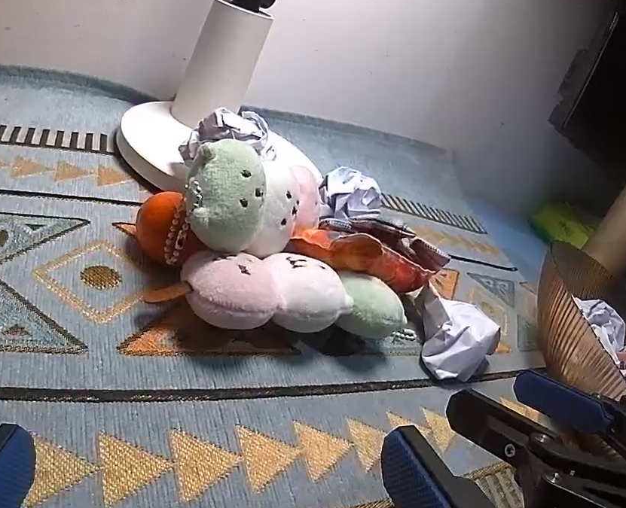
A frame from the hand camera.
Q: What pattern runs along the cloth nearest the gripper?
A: A row of yellow triangles
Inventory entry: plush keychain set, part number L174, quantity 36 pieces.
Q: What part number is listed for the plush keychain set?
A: The part number listed is L174.
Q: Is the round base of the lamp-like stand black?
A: No, it's white.
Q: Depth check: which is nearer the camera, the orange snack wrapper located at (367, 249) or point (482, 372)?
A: The closer one is the orange snack wrapper located at (367, 249).
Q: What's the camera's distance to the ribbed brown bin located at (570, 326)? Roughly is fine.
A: Roughly 266mm from the viewpoint.
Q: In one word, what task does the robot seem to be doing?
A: Tidying
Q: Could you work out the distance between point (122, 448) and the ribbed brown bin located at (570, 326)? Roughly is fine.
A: Looks like 268mm.
